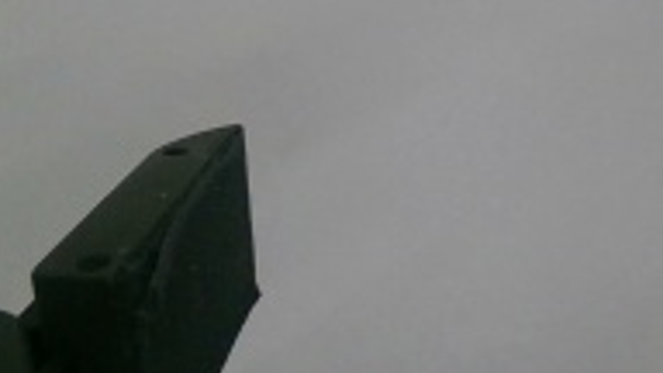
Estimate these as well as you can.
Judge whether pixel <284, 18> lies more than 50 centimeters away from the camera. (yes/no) No.
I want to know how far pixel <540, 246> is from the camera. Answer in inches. 8.9 inches.
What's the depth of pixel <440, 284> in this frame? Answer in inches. 8.4 inches.
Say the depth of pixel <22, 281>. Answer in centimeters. 19.2 centimeters.
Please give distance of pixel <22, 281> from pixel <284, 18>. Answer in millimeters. 103 millimeters.
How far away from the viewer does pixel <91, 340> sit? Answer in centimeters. 7.2 centimeters.
